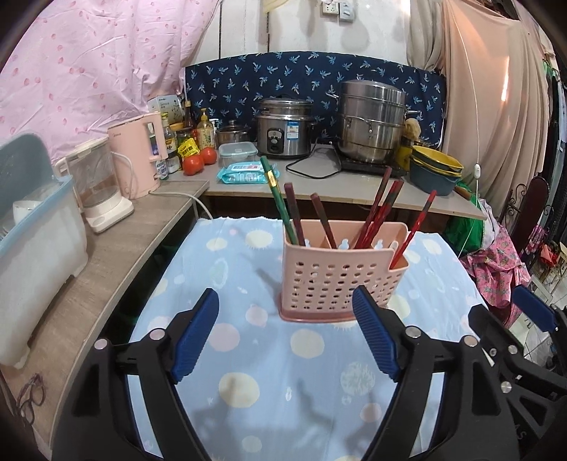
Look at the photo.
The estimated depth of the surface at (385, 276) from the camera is 10.8 inches.
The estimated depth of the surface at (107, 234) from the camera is 15.9 inches.
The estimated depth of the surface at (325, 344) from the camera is 11.1 inches.
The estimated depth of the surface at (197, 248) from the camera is 17.2 inches.
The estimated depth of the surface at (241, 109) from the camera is 41.1 inches.
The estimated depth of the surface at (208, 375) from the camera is 9.2 inches.
